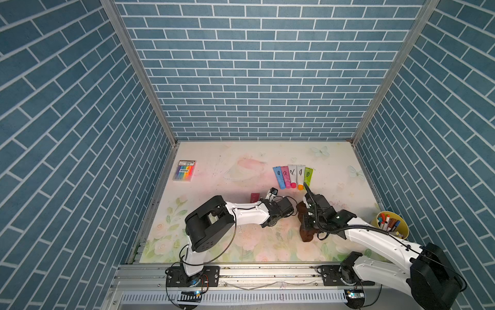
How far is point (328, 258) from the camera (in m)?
0.80
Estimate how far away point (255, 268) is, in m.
0.78
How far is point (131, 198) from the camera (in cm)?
84.8
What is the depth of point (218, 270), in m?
0.76
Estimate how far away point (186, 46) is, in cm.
83.2
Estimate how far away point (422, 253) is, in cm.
44.9
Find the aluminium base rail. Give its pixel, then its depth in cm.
(239, 287), 73.4 cm
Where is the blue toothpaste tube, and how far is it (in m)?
(278, 170), 1.072 m
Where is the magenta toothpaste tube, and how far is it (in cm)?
(285, 169), 108.7 cm
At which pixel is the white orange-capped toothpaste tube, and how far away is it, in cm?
(300, 169), 107.4 cm
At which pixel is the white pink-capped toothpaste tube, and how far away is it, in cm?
(292, 168), 108.3 cm
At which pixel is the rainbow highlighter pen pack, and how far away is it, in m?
(184, 171), 1.066 m
